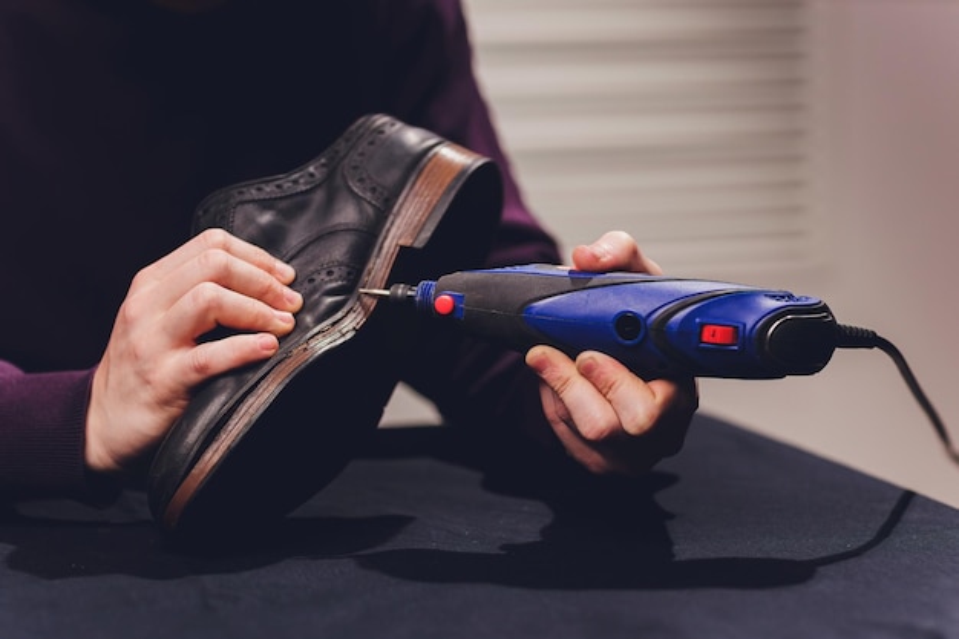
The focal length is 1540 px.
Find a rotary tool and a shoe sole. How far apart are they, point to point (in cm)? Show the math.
Rotary tool: at (651, 324), depth ≈ 73.7 cm
Shoe sole: at (350, 321), depth ≈ 78.6 cm
Difference in the image plane ≈ 14.9 cm
Depth difference = 78.6 − 73.7 = 4.9 cm
Straight-line distance = √(difference in the image plane² + depth difference²) = √(14.9² + 4.9²) = 15.7 cm
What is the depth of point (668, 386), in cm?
75.3
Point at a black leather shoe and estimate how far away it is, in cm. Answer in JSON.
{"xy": [337, 327], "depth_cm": 78.3}
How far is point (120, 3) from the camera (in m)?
0.949
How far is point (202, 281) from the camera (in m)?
0.771
